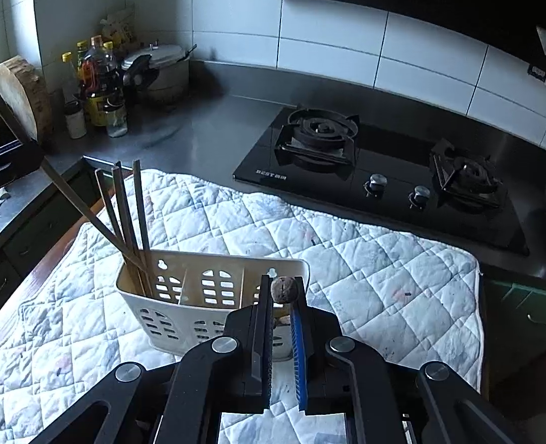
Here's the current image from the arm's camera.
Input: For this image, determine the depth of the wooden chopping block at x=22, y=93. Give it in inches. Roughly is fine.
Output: 22 inches
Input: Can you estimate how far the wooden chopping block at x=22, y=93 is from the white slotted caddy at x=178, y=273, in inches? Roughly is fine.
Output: 29 inches
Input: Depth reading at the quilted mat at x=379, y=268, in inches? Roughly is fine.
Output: 20 inches
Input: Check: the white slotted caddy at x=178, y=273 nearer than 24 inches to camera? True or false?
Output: true
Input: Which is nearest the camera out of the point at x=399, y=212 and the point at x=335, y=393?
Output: the point at x=335, y=393
